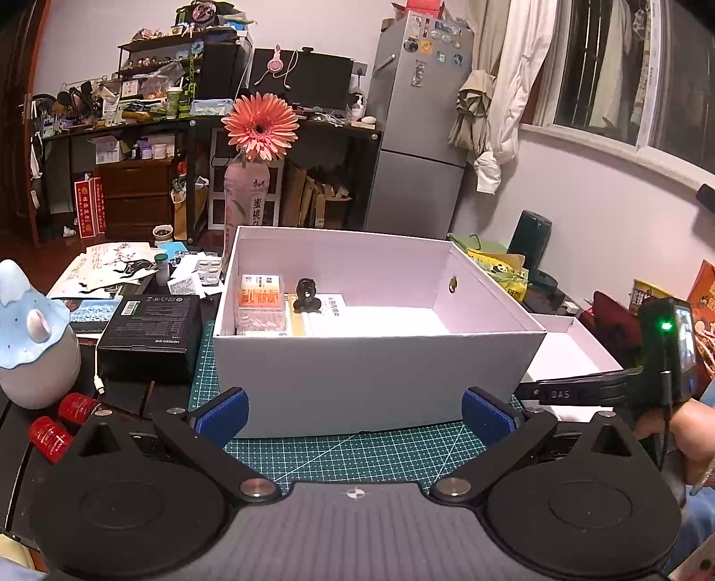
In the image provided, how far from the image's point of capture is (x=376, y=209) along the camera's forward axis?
1.721m

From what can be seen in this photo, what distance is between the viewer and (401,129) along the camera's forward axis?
1.480 metres

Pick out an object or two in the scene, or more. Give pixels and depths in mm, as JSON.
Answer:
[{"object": "small black clip", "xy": [305, 295], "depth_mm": 393}, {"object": "deep white cardboard box", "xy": [371, 371], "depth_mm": 245}, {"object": "flat white packet", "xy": [330, 313], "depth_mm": 408}, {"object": "orange-and-white carton", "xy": [261, 295], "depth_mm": 359}, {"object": "green cutting mat", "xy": [357, 452], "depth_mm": 272}]

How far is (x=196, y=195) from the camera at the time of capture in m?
1.542

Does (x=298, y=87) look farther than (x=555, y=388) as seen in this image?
Yes

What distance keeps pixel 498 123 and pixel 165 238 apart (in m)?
1.776

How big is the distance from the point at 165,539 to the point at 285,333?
1.069 feet

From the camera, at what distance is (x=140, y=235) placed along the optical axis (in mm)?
1610

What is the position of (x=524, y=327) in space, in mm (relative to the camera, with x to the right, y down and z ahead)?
(169, 15, 306)

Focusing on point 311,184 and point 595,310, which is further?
point 311,184

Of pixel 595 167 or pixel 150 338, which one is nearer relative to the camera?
pixel 150 338

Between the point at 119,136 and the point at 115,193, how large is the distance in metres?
0.337

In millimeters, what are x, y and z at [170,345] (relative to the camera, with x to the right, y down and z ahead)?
(-175, 31, 277)

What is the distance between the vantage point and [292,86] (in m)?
1.588

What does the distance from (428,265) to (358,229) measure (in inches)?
57.01

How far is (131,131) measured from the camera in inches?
53.49

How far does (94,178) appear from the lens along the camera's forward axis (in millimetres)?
1404

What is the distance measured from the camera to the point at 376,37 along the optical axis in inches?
61.02
